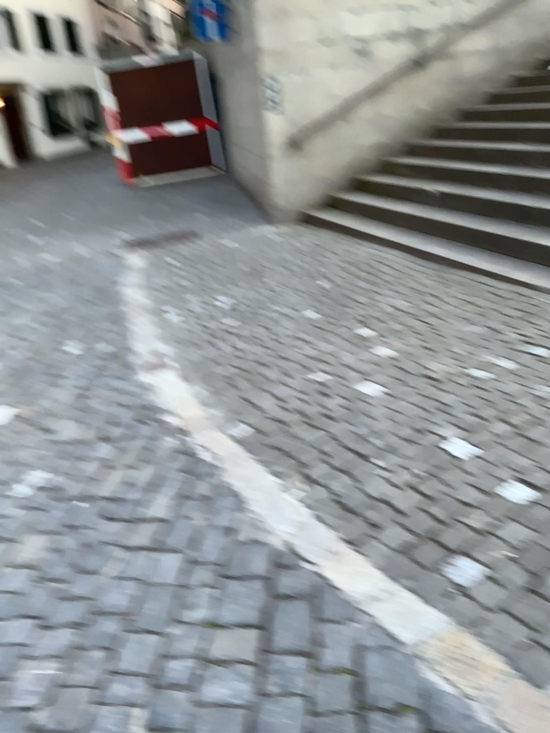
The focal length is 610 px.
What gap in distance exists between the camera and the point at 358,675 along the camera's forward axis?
1544 mm

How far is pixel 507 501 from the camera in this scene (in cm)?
212

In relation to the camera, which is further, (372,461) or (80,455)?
(80,455)

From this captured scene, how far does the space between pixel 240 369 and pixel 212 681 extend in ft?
6.76

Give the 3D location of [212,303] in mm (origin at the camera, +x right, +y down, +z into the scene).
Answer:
(-445, -396, 4422)

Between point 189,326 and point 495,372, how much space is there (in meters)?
2.04

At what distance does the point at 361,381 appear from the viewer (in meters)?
3.07

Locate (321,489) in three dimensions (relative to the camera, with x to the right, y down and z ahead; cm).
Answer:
(18, 50, 232)

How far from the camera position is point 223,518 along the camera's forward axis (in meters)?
2.23

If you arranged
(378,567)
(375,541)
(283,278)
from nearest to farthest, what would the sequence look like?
(378,567) < (375,541) < (283,278)

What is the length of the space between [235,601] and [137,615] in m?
0.29

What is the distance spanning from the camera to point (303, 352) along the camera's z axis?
354cm

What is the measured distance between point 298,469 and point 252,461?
217mm

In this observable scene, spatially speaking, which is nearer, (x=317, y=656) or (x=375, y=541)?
(x=317, y=656)

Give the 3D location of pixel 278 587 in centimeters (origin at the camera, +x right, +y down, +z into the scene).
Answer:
(1, 70, 188)

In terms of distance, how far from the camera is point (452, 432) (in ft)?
8.28

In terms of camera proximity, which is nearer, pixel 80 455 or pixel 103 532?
pixel 103 532

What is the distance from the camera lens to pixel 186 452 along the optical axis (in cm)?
271

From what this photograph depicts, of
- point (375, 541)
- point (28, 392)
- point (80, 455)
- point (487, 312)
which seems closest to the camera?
point (375, 541)

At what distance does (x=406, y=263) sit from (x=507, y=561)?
3252 mm

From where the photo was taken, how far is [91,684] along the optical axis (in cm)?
162

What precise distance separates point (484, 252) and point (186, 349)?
2.60 metres

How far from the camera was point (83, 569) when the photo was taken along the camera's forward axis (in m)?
2.06
